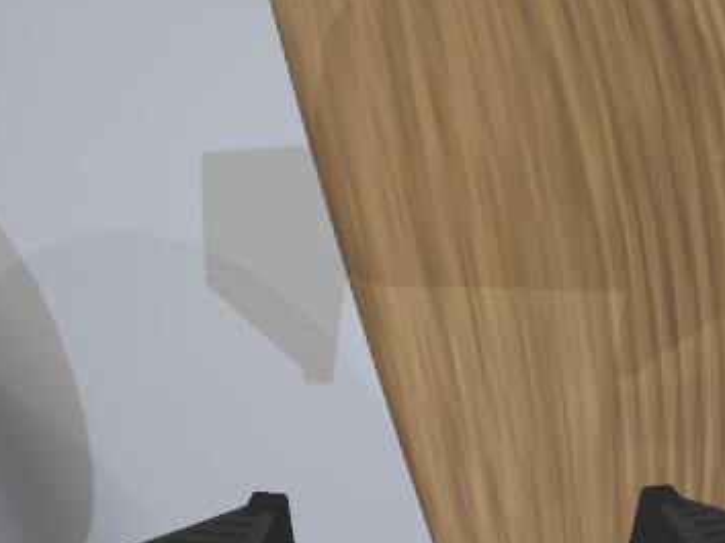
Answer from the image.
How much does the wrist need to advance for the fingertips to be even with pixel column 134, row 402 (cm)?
4.1 cm.

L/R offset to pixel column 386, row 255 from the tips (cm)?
1.9 cm left.

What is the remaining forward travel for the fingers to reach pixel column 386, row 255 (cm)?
4.4 cm.

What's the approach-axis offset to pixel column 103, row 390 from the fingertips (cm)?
4.1 cm.

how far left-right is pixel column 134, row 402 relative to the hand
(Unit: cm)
9.9 cm left.

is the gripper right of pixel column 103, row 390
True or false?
True.

